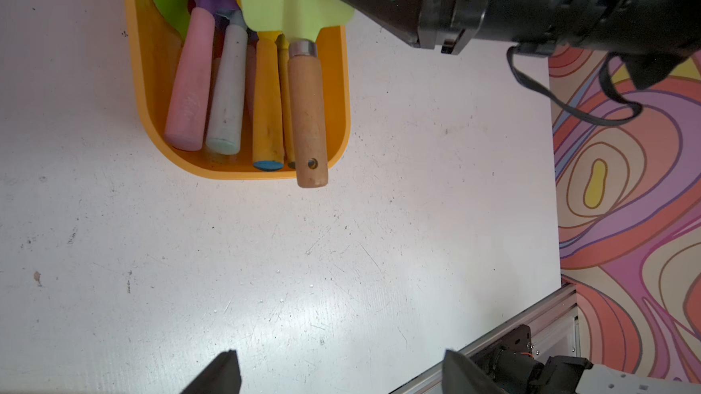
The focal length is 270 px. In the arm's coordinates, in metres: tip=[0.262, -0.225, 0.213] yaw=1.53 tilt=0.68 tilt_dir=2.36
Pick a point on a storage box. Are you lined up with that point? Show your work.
Storage box: at (146, 36)
Spot straight below the gripper: (243, 272)
Error right in the image ≈ -0.075 m
Error up in the image ≈ 0.177 m
Image right, in the arm's axes = (cos(yaw), sin(yaw)) = (cos(1.53), sin(1.53)) = (0.041, 0.999)
Image up, in the arm's axes = (-sin(yaw), cos(yaw)) = (-0.999, 0.041)
Move = error right × image right + error up × image up = -0.075 × (0.041, 0.999) + 0.177 × (-0.999, 0.041) = (-0.180, -0.068) m
Goal = tip + move = (0.262, -0.225) + (-0.180, -0.068) = (0.082, -0.293) m
Distance to move = √((-0.180)² + (-0.068)²) = 0.192 m
Lined up (within 0.02 m)? 0.192 ≥ 0.02, so no
